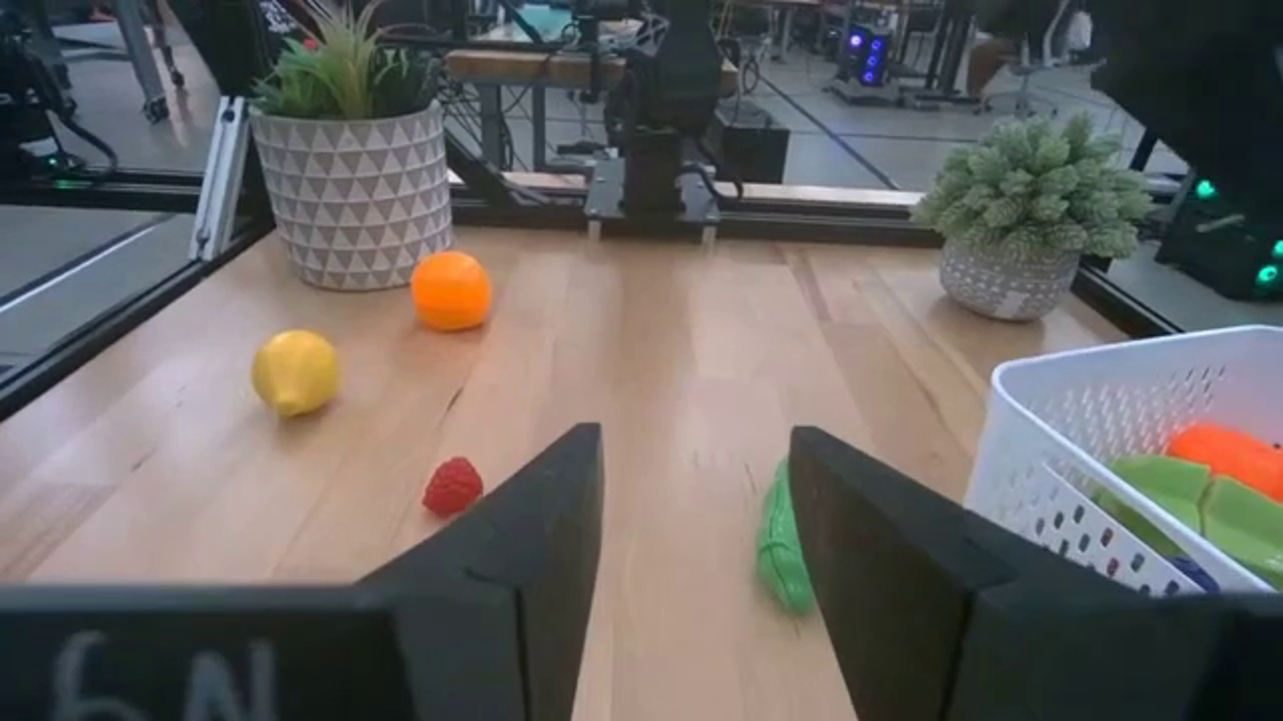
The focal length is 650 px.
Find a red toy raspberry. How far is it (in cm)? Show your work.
Location: (456, 487)
Edges: (430, 509), (473, 467)
Apparent size = √((473 - 430)² + (509 - 467)²) = 60 px
Physical size ≈ 2.7 cm
Distance = focal length × physical size / apparent size = 650 × 2.7 / 60 = 29.3 cm
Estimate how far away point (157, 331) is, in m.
0.43
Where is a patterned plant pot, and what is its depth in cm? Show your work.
Location: (353, 173)
Edges: (271, 203), (447, 195)
Apparent size = √((447 - 271)² + (203 - 195)²) = 176 px
Physical size ≈ 12.3 cm
Distance = focal length × physical size / apparent size = 650 × 12.3 / 176 = 45.4 cm
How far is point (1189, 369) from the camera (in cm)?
31.2
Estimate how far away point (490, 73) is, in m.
1.75
